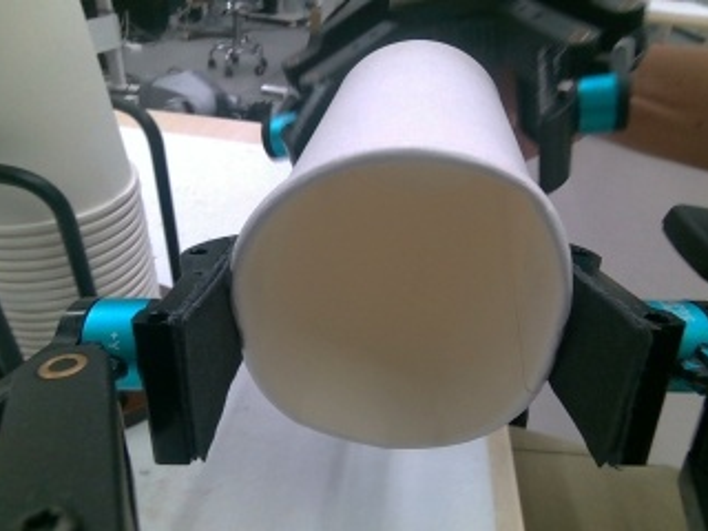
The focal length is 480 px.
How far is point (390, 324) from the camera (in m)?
0.09
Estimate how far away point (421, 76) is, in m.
0.11
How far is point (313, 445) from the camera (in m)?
0.23
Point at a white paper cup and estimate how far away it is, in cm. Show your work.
Pixel: (403, 268)
Opposite edges: (290, 175), (552, 355)
Size in pixels = √((552 - 290)² + (355 - 175)²) = 318 px
Real size ≈ 5.8 cm
Depth = focal length · real size / size in pixels = 480 · 5.8 / 318 = 8.8 cm
